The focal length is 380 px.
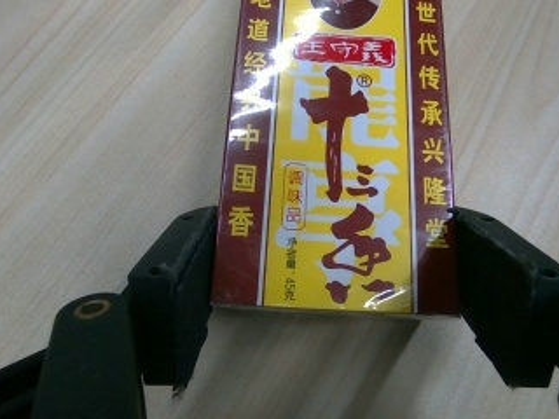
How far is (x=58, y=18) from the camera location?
133 mm

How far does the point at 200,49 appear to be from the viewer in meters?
0.131

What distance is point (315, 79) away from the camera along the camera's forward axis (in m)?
0.094

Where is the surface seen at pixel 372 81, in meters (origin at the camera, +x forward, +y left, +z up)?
(0.094, -0.023, 0.032)

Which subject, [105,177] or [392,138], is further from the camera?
[105,177]

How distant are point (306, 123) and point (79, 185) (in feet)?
0.245

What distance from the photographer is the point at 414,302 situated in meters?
0.081

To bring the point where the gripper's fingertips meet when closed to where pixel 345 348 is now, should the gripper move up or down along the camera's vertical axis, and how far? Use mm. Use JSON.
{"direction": "down", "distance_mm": 33}

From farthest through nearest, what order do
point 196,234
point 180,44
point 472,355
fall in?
point 180,44, point 472,355, point 196,234

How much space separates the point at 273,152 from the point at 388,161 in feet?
0.090

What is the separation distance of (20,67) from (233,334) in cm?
11.1

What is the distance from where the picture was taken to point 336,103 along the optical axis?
93 millimetres

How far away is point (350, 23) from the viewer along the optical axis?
9.8 centimetres

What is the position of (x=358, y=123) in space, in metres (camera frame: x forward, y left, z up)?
(0.091, -0.019, 0.021)

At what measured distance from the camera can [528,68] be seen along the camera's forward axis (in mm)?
133

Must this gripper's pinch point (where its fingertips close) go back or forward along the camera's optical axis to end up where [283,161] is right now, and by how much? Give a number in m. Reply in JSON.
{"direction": "back", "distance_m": 0.023}

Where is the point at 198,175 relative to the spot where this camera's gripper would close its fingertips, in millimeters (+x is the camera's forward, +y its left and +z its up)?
(8, 41, 18)

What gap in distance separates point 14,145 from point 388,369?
133 mm

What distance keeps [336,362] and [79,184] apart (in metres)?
0.094

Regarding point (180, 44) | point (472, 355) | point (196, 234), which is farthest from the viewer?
point (180, 44)

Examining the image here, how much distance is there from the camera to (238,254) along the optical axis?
0.277ft

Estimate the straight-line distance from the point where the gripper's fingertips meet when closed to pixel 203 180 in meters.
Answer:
0.043

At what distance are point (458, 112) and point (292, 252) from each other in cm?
8.5

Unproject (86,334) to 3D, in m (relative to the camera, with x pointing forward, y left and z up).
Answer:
(0.058, 0.029, -0.019)

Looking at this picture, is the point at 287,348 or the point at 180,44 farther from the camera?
the point at 180,44

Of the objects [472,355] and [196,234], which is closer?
[196,234]

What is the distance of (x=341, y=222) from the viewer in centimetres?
8.5
